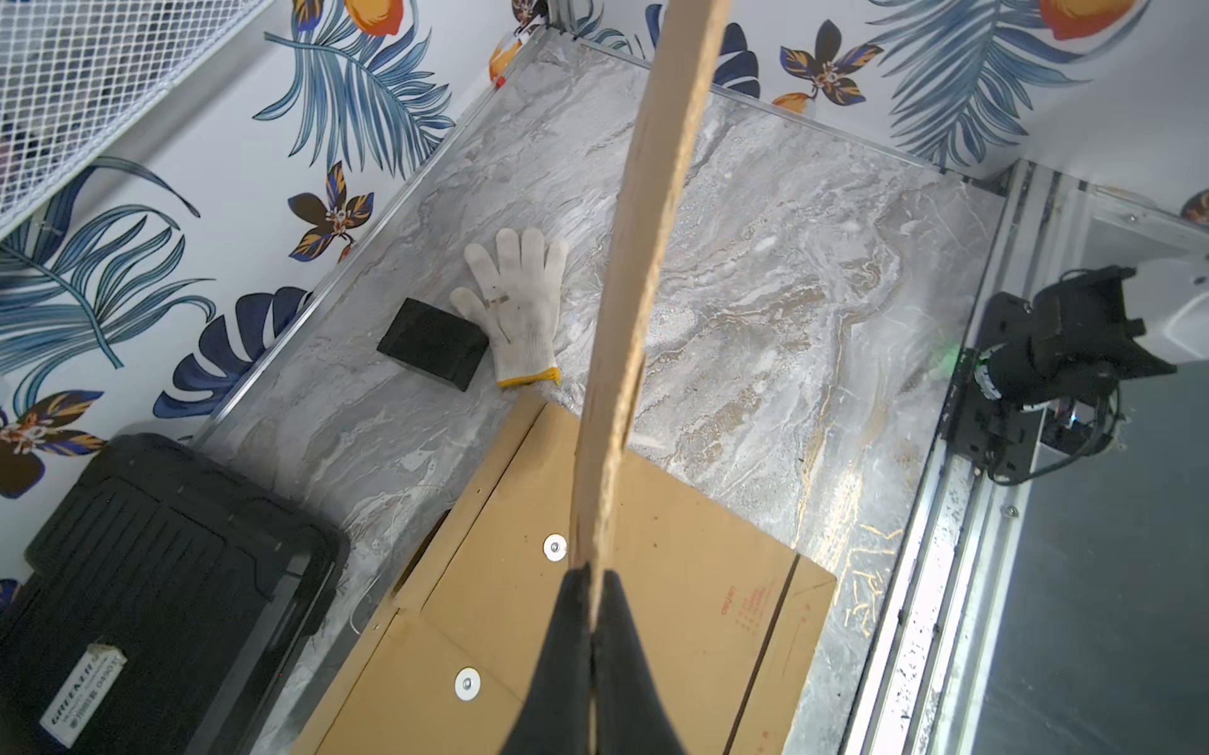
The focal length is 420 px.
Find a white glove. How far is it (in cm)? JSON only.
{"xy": [517, 300], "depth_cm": 53.6}
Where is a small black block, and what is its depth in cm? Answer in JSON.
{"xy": [436, 342], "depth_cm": 48.5}
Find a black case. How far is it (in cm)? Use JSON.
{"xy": [162, 576], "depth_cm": 37.7}
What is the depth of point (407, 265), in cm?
57.0
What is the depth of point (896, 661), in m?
0.389
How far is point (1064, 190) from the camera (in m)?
0.548
